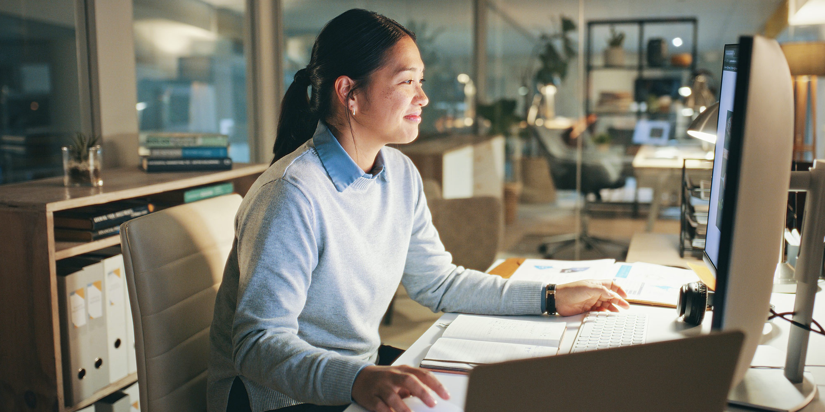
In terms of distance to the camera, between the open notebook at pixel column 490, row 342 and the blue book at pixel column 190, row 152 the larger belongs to the blue book.
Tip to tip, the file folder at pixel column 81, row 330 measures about 0.3 m.
